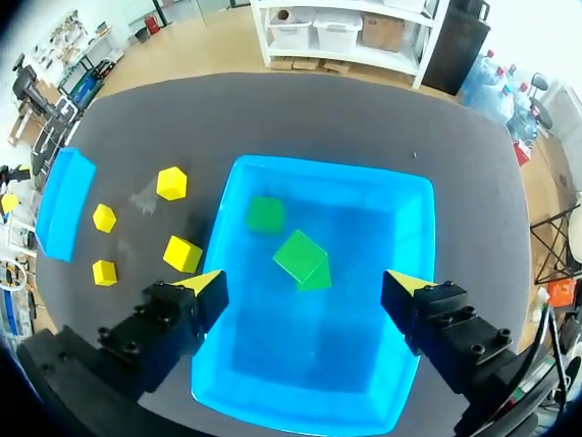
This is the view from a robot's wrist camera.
**Seen by the camera, which item is not farther left, the yellow cube at (181, 255) or the green cube at (300, 256)?**
the green cube

**A point further along the ray from the green cube at (300, 256) past the yellow cube at (181, 255) lies on which side of the yellow cube at (181, 255), right or left?**
left

